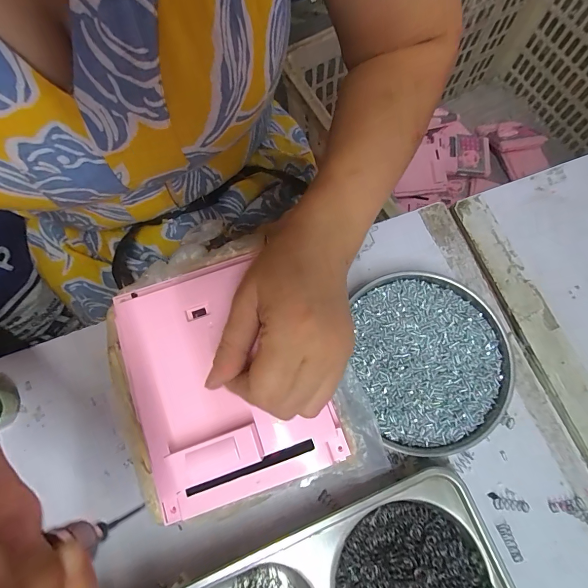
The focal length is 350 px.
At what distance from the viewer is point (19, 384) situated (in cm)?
28.8

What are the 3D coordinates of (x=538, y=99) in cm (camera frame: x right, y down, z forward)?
(77.2, -61.3, 109.9)

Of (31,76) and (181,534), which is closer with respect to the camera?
(31,76)

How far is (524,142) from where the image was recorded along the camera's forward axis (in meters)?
1.029

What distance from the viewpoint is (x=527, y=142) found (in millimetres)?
1029

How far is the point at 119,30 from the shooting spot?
16.5 centimetres

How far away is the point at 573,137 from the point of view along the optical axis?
1052mm

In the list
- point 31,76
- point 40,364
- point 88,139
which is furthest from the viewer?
point 40,364

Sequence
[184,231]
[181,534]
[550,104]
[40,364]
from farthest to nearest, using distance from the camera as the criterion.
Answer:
[550,104] > [184,231] > [40,364] > [181,534]

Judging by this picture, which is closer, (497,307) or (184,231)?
(497,307)

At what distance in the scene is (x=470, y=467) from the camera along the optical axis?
26.8cm

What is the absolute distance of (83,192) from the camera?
0.735 feet

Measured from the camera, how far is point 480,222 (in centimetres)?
31.1

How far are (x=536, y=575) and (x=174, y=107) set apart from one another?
396mm

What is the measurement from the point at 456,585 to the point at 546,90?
135.0cm

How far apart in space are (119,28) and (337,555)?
0.318 meters

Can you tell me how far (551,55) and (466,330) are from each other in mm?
1195

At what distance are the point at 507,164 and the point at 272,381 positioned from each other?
119.0 centimetres

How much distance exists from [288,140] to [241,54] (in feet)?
0.727

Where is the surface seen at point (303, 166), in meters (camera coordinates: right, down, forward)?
(0.011, -0.149, 0.408)

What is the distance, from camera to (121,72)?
0.177 m

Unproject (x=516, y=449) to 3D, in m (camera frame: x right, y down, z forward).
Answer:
(0.172, 0.121, 0.270)

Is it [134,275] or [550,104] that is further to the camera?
[550,104]
